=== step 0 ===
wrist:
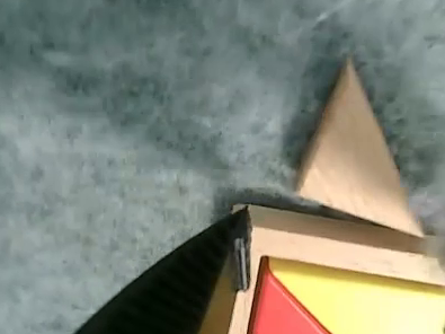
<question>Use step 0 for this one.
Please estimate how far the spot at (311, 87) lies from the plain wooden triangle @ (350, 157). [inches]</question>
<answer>0.8 in</answer>
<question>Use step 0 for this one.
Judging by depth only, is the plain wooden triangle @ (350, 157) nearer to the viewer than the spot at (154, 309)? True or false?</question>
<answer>false</answer>
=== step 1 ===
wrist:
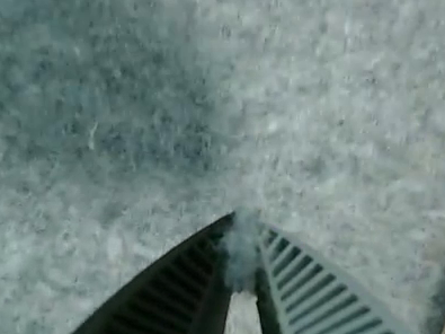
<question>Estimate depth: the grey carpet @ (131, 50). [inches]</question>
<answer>6.1 in</answer>
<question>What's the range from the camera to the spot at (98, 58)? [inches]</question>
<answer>6.1 in</answer>
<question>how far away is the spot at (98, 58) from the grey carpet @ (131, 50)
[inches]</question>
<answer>0.4 in</answer>
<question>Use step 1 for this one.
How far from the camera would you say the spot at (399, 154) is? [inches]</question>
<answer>5.9 in</answer>
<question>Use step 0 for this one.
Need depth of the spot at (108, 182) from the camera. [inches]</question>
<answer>5.6 in</answer>
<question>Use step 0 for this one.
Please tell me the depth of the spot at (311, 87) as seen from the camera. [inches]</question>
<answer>4.9 in</answer>
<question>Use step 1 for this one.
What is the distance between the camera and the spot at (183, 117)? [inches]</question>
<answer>6.1 in</answer>
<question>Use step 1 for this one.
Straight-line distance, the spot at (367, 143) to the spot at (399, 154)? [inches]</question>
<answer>0.4 in</answer>
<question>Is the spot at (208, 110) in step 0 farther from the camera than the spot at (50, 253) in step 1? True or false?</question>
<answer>false</answer>
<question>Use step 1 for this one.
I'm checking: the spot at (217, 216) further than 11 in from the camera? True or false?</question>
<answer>false</answer>
